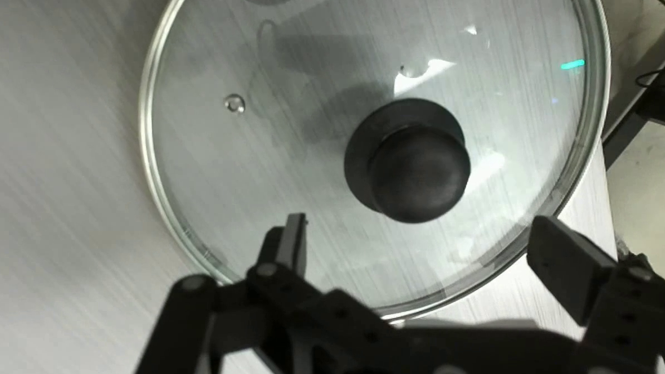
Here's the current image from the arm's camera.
depth reading for point (523, 296) ... 29.7cm
lens-to-point (199, 74) distance ... 20.2cm
distance camera to point (161, 236) ... 23.6cm
point (297, 81) distance from lens ... 21.0cm
